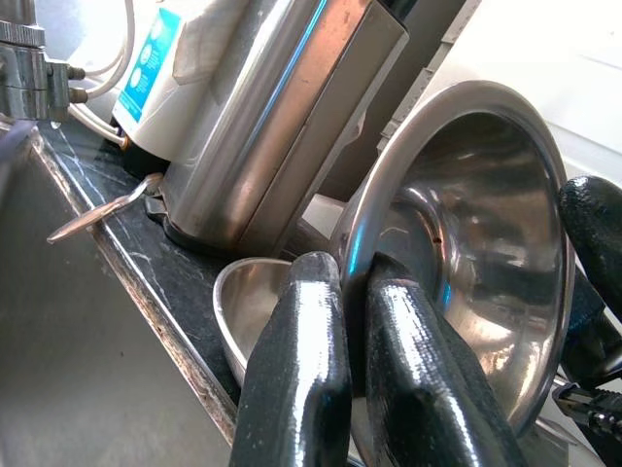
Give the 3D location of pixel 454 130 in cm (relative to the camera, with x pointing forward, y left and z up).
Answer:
(10.8, -3.9, 2.8)

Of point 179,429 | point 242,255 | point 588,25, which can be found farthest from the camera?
point 588,25

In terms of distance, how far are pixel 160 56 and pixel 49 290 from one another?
22.2cm

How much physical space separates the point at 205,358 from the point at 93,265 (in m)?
0.116

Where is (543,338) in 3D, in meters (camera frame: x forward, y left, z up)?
(0.126, -0.075, -0.035)

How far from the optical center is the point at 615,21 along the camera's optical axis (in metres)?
0.472

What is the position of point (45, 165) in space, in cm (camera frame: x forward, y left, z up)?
(32.2, 22.5, 5.5)

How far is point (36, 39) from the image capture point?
8.73 inches

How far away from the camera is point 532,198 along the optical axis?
123 millimetres

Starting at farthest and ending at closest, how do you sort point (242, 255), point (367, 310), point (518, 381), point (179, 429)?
point (242, 255), point (179, 429), point (518, 381), point (367, 310)

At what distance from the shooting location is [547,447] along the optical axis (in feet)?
1.247

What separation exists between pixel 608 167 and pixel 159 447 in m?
0.541

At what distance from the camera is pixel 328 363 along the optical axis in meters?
0.051

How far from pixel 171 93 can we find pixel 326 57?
0.146 m

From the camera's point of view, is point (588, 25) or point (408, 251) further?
point (588, 25)

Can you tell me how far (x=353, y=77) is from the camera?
306mm

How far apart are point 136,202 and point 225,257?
3.55 inches

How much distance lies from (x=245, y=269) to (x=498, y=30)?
0.520 meters

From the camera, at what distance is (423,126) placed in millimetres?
82

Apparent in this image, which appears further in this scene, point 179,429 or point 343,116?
point 343,116

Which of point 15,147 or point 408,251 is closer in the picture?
point 408,251

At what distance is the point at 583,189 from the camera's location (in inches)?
5.34

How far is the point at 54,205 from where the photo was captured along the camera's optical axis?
0.995ft
